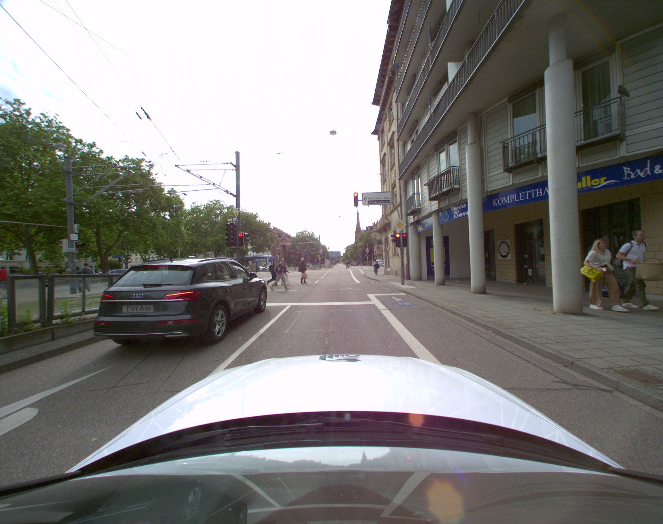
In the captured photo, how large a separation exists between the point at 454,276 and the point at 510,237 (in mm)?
4823

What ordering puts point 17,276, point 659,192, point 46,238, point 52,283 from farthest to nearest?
point 46,238, point 659,192, point 52,283, point 17,276

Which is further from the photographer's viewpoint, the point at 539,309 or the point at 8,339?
the point at 539,309

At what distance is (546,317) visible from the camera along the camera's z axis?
5.42 metres

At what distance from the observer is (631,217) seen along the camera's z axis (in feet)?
26.0

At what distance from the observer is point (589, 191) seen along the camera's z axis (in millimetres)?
7257

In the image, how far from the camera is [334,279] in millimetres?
21679

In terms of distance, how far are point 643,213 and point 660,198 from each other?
0.52m

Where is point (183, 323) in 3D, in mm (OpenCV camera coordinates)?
(-2440, 1001, 3972)

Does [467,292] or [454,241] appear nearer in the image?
[467,292]

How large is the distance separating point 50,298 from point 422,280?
1637 cm

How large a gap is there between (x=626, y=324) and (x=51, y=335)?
10.8 m

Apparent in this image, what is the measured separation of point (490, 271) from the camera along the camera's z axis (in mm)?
15327

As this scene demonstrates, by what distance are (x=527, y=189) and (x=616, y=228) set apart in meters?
3.13

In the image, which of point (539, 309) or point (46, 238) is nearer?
point (539, 309)

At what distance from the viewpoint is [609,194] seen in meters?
8.17

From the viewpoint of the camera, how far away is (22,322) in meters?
4.23

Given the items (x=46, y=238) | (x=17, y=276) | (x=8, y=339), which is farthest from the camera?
(x=46, y=238)

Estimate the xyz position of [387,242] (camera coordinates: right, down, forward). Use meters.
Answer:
(5.32, -1.82, 25.78)

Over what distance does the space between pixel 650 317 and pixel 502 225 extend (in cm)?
915

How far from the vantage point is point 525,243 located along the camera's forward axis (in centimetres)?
1250

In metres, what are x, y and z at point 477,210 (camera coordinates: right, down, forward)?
(5.42, -1.90, 9.51)

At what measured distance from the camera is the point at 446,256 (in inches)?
673
